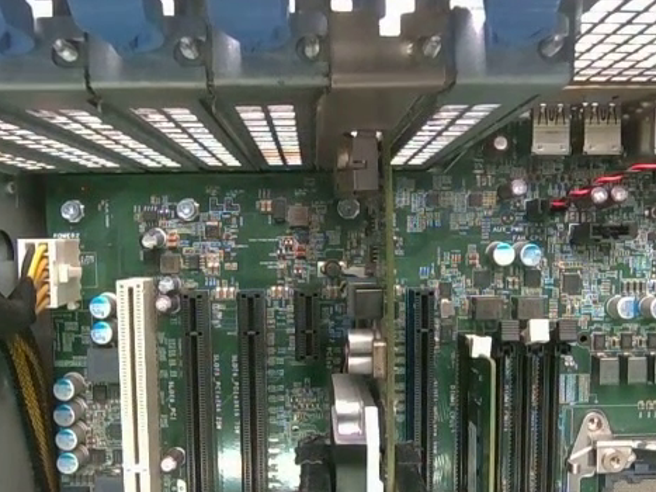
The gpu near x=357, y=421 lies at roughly 138 millimetres from the camera.
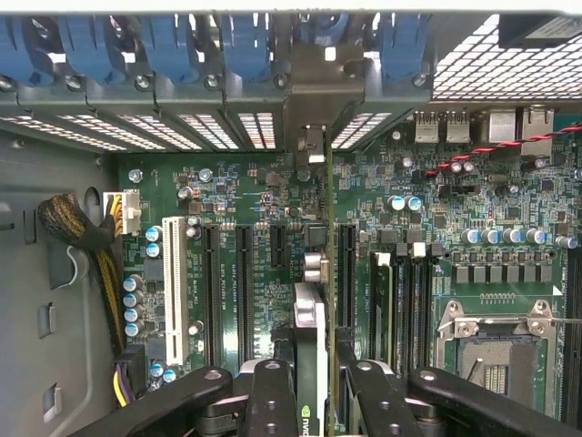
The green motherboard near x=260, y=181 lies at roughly 216 millimetres from the camera.
